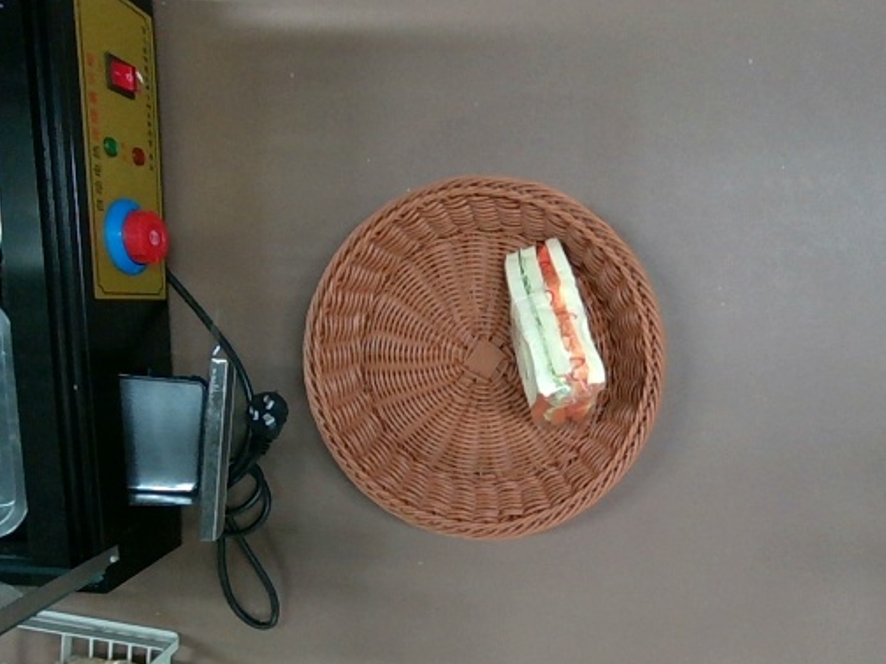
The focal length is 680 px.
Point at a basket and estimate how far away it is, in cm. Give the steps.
Pixel: (412, 380)
Edges: (484, 178), (484, 538)
Apparent size = 538 - 178 = 360 px
True size ~ 28.9 cm
Distance from the camera = focal length * true size / apparent size = 680 * 28.9 / 360 = 54.6 cm
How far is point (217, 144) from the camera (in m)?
0.58
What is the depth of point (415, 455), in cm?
60.0
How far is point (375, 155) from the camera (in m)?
0.58
